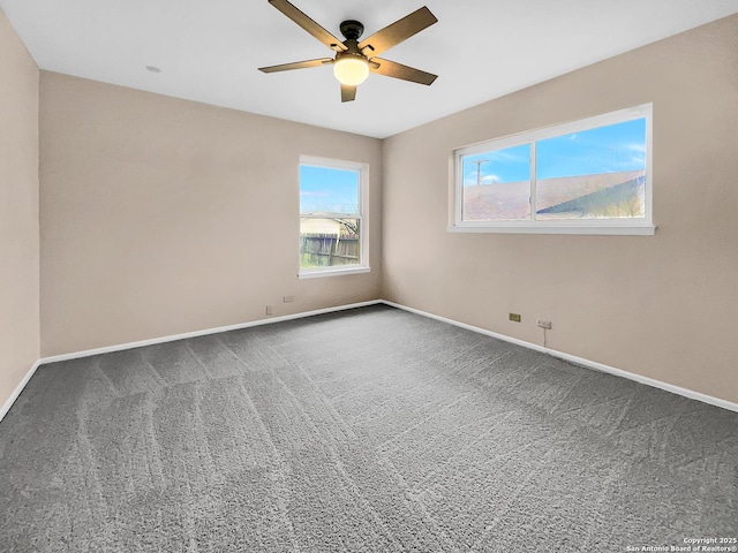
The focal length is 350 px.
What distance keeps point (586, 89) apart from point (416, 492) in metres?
3.38

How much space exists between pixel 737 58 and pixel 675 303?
1.66 meters

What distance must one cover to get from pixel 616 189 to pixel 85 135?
4.78 m

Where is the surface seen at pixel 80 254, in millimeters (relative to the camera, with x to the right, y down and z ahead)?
(-2699, -210, 3262)

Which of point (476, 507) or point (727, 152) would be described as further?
point (727, 152)

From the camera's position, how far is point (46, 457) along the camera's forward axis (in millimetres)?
1852

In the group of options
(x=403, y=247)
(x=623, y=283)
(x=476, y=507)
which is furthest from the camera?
(x=403, y=247)

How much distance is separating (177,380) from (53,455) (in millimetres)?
947

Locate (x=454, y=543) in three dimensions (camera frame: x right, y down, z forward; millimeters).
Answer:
(335, 1042, 1363)

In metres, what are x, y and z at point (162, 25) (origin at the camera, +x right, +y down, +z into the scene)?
(-1.43, -1.74, 2.42)

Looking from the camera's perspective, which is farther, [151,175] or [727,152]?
[151,175]

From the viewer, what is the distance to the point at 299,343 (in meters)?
3.71

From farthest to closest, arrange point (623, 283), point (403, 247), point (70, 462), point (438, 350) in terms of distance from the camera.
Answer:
point (403, 247) → point (438, 350) → point (623, 283) → point (70, 462)

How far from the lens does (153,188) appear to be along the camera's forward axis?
11.8 ft

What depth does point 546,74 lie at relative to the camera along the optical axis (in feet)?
10.3

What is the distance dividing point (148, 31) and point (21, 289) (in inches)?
84.2

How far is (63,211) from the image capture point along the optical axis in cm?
317

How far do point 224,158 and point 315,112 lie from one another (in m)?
1.19

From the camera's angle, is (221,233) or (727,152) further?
(221,233)

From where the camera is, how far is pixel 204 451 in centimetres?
192

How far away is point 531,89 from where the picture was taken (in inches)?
134

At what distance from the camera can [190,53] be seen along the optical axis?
2.79m

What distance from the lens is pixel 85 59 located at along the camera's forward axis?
2.88m
